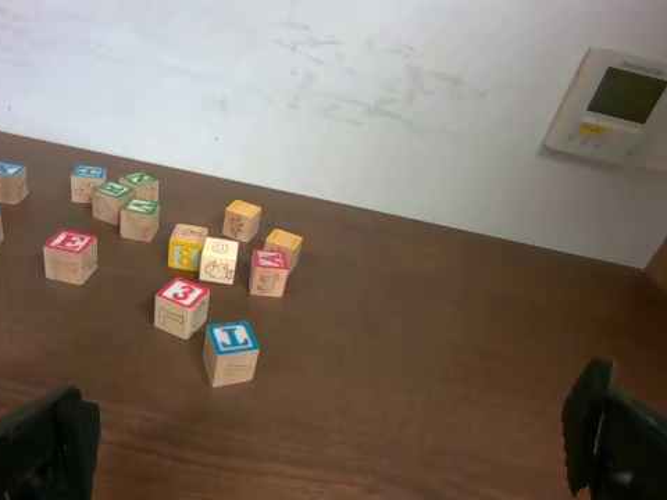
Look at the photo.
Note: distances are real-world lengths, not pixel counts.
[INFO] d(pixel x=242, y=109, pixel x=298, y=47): 10.1 centimetres
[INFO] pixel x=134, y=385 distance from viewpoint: 28.9 centimetres
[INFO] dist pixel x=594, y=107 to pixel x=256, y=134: 41.9 centimetres
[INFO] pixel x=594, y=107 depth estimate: 56.4 centimetres
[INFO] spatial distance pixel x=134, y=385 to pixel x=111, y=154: 40.2 centimetres
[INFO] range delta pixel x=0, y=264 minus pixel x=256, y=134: -23.0 centimetres
